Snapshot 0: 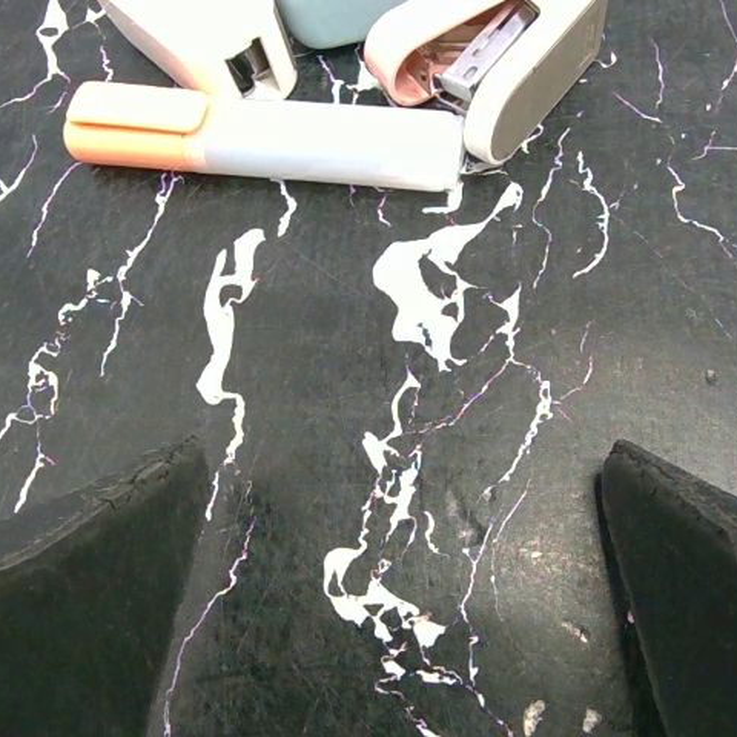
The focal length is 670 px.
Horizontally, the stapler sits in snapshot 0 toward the right.
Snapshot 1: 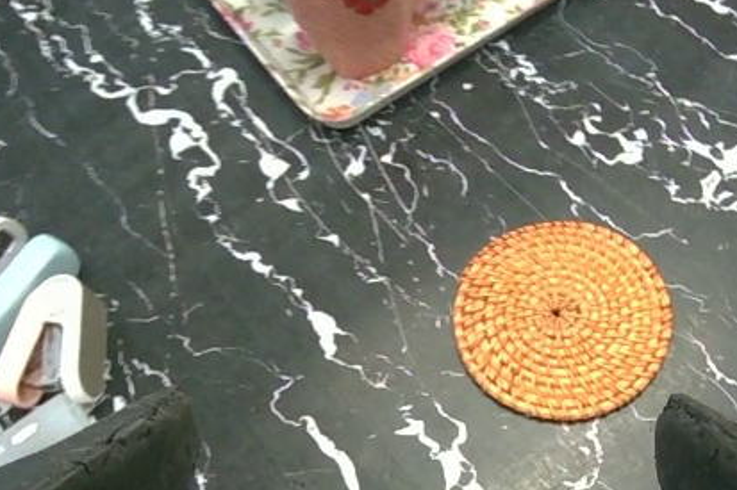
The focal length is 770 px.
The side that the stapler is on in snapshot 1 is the left.
